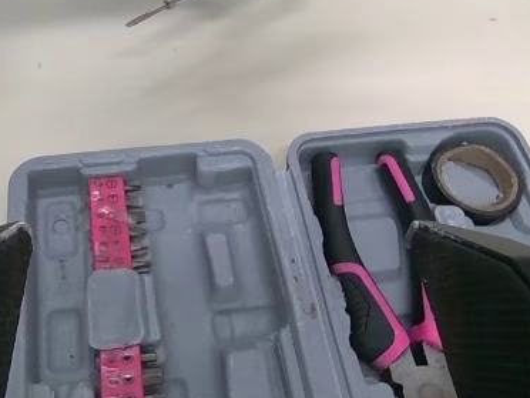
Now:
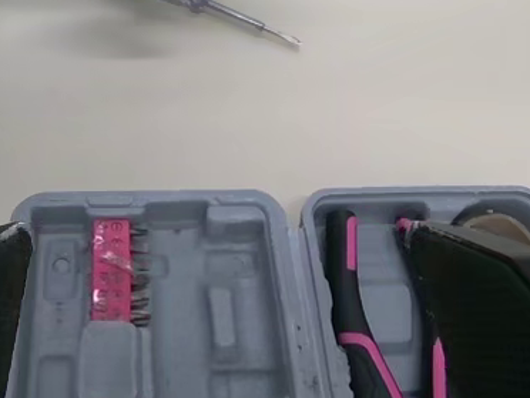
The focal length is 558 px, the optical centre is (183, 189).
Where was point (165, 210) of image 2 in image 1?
[157, 165]
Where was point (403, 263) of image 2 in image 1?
[388, 197]
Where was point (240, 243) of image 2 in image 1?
[230, 192]
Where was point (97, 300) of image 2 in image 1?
[98, 252]
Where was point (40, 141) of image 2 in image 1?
[29, 113]
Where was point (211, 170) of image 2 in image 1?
[197, 127]
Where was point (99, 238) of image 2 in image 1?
[95, 195]
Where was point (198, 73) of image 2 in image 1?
[177, 39]
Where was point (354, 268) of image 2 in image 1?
[341, 204]
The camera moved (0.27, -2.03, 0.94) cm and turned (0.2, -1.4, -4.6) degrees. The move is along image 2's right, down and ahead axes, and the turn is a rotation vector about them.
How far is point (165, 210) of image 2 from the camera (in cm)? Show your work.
Match in image 1: (157, 165)
Lens distortion: small
Corrected for the turn = (157, 165) rotated by (-0.2, 1.4, 4.6) degrees = (173, 166)
Shift in y = 166 - 210 = -44 px
Pixels from centre = 166 - 189 = -23 px
Depth = (focal length · move down - pixels from centre · move ahead) / shift = (558 · (-2.03) - (-23) · 0.94) / (-44) = (-1132.74 - (-21.62)) / (-44) = -1111.12 / (-44) = 25.3 cm
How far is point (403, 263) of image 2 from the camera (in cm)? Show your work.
Match in image 1: (388, 197)
Lens distortion: small
Corrected for the turn = (388, 197) rotated by (-0.2, 1.4, 4.6) degrees = (402, 216)
Shift in y = 216 - 263 = -47 px
Pixels from centre = 216 - 189 = 27 px
Depth = (focal length · move down - pixels from centre · move ahead) / shift = (558 · (-2.03) - 27 · 0.94) / (-47) = (-1132.74 - 25.38) / (-47) = -1158.12 / (-47) = 24.6 cm
